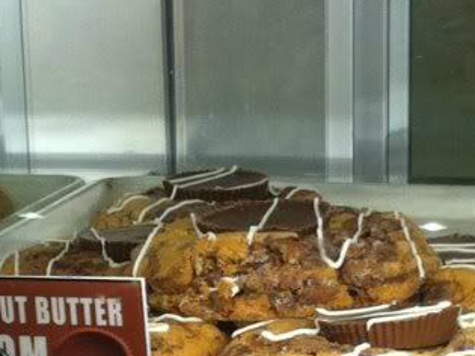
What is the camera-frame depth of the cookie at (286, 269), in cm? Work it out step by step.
Opposite edges: (136, 275), (427, 243)
Physical size parallel to the image plane ≈ 10.9 cm
Size in the image = √((427 − 136)² + (275 − 243)²) = 293 px
Focal length ≈ 2060 px
Depth = focal length × physical size / size in the image = 2060 × 10.9 / 293 = 76.6 cm
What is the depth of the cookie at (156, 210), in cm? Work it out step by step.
Opposite edges: (94, 218), (205, 203)
Physical size parallel to the image plane ≈ 4.5 cm
Size in the image = √((205 − 94)² + (218 − 203)²) = 112 px
Depth = focal length × physical size / size in the image = 2060 × 4.5 / 112 = 82.8 cm
